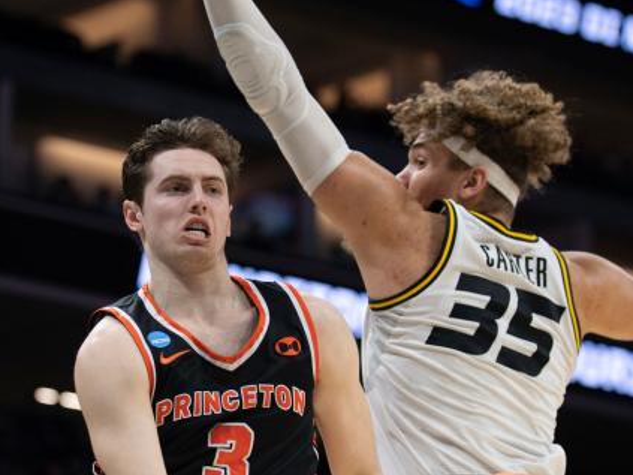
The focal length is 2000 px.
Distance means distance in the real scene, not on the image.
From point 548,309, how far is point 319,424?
1.00 m

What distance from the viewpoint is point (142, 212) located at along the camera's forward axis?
204 inches

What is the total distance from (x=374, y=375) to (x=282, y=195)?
27831mm

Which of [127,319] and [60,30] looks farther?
[60,30]

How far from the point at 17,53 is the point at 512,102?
23.7 meters

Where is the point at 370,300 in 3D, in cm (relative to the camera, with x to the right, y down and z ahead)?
(16, 19, 599)

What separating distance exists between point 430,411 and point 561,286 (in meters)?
0.57

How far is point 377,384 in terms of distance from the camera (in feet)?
19.4

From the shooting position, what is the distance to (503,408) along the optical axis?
579 centimetres

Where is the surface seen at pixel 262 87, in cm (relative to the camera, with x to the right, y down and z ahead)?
(-15, -41, 551)

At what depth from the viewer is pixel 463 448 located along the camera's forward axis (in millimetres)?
5715

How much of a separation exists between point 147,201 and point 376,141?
2575 cm

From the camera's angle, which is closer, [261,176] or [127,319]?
[127,319]

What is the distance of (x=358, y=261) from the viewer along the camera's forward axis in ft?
19.5

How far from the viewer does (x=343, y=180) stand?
18.7ft

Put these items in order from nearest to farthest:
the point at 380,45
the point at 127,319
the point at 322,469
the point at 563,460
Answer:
1. the point at 127,319
2. the point at 563,460
3. the point at 322,469
4. the point at 380,45

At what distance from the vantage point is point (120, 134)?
105ft

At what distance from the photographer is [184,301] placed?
5137 millimetres

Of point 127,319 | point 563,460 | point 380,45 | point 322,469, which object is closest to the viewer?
point 127,319

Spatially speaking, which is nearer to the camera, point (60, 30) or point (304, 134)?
point (304, 134)

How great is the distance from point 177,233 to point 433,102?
1.26 metres

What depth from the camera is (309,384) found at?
510 cm

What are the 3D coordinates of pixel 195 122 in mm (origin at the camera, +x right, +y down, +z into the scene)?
(-319, -303, 5251)
